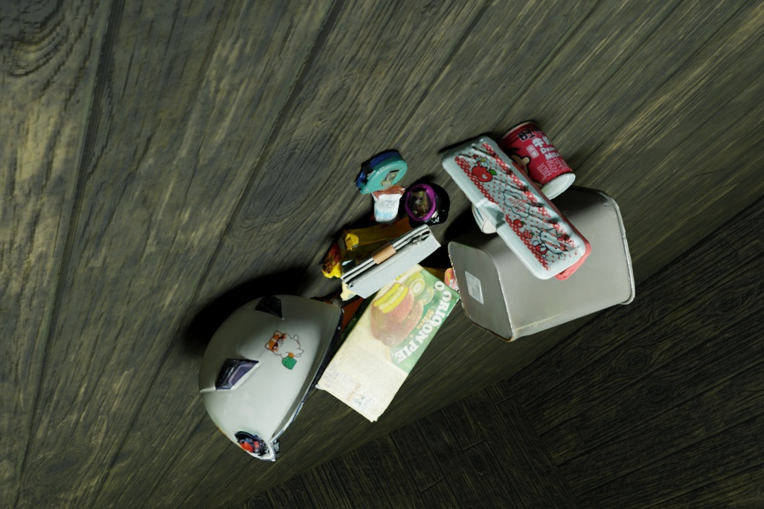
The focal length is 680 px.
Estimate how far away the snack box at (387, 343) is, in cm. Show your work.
Opposite edges: (434, 269), (344, 404)
Physical size ~ 25.1 cm
Apparent size = sqrt((434 - 344)**2 + (404 - 269)**2) = 162 px
Distance from the camera = focal length * physical size / apparent size = 680 * 25.1 / 162 = 105.4 cm
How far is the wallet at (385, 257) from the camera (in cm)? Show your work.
Opposite edges: (343, 291), (432, 231)
Physical size ~ 14.1 cm
Apparent size = sqrt((432 - 343)**2 + (291 - 231)**2) = 107 px
Distance from the camera = focal length * physical size / apparent size = 680 * 14.1 / 107 = 89.6 cm
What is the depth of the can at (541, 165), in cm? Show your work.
Opposite edges: (511, 128), (567, 188)
Physical size ~ 10.9 cm
Apparent size = sqrt((567 - 511)**2 + (188 - 128)**2) = 82 px
Distance from the camera = focal length * physical size / apparent size = 680 * 10.9 / 82 = 90.4 cm
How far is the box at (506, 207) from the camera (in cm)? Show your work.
Opposite edges: (458, 144), (573, 272)
Physical size ~ 21.5 cm
Apparent size = sqrt((573 - 458)**2 + (272 - 144)**2) = 172 px
Distance from the camera = focal length * physical size / apparent size = 680 * 21.5 / 172 = 85.0 cm
